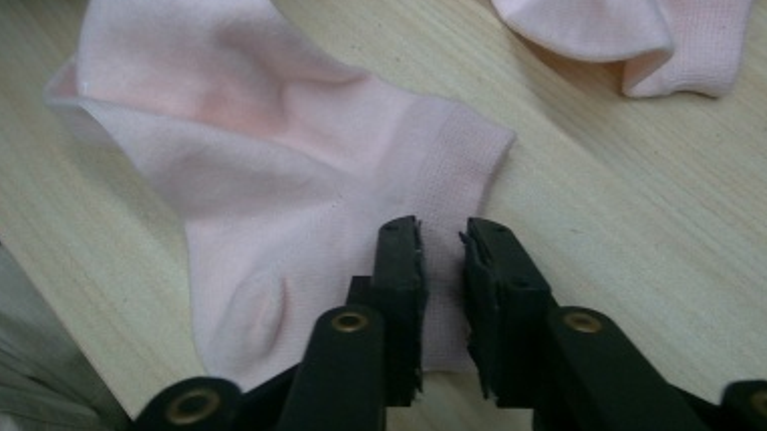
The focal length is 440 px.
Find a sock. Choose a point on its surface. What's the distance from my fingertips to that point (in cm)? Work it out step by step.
Where the fingertips would meet: pixel (438, 252), depth ≈ 11.2 cm
Sock: pixel (290, 152), depth ≈ 11.5 cm
Ahead = object depth - fingertip depth = 11.5 - 11.2 = 0.3 cm
Right of the fingertips ≈ -3.8 cm
Down from the fingertips ≈ -2.6 cm
Total distance = √(ahead² + right² + down²) = √(0.3² + (-3.8)² + (-2.6)²) = 4.6 cm
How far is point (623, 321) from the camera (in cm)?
11.2
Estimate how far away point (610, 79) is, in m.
0.129
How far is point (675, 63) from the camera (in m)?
0.125
